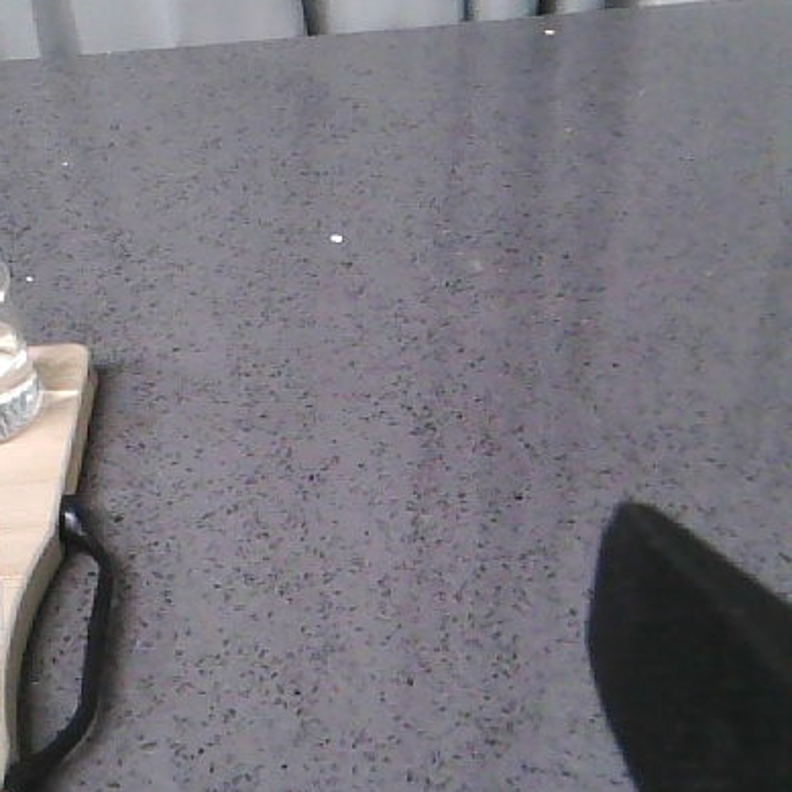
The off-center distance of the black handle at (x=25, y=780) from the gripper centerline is 80 mm left.
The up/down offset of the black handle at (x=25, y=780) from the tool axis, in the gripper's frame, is 153 mm down.
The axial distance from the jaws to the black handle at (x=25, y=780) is 120 mm.
